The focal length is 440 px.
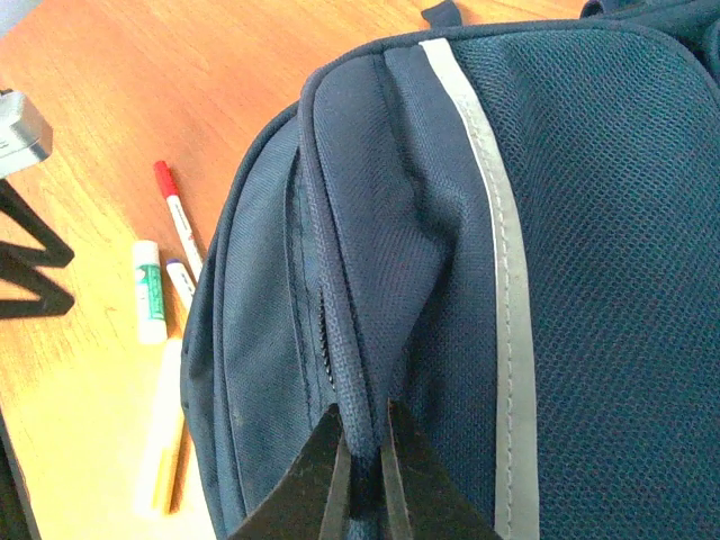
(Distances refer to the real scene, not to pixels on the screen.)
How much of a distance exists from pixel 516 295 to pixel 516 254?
0.43 inches

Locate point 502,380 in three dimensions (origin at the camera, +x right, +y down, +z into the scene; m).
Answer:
(0.036, 0.028, 0.111)

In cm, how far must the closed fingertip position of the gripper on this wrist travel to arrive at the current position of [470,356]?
3.5

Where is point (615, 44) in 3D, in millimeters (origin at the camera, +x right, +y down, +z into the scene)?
(89, -78, 151)

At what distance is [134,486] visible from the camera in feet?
1.019

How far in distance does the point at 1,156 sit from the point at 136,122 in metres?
0.235

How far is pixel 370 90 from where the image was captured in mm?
133

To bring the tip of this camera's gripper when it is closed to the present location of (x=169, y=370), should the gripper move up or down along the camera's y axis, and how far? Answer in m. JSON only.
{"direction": "down", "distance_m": 0.039}

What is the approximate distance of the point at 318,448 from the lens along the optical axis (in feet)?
0.226

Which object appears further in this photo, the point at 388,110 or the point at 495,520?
the point at 388,110

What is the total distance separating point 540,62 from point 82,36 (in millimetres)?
564

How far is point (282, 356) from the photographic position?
0.515 ft

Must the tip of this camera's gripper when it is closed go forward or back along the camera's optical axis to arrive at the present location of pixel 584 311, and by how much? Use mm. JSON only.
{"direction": "forward", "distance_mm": 26}

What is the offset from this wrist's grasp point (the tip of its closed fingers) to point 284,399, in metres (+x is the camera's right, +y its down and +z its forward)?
(-0.028, 0.012, 0.058)

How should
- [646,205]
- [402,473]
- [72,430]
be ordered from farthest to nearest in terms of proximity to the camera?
[72,430] > [646,205] > [402,473]

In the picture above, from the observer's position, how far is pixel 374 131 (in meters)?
0.125

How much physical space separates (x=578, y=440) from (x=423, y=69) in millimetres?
118

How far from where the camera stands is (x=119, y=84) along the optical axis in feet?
1.503

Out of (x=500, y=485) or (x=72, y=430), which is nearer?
(x=500, y=485)

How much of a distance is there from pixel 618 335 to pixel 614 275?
17 millimetres

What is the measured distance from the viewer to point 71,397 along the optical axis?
35.2 cm

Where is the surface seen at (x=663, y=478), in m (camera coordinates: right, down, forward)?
(0.075, 0.052, 0.109)

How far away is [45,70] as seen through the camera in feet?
1.668

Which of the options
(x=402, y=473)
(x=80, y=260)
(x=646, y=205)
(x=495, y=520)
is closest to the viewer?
(x=402, y=473)

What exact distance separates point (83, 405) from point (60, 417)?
2.4 cm

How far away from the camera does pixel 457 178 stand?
12.4cm

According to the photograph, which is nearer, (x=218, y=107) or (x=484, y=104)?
(x=484, y=104)
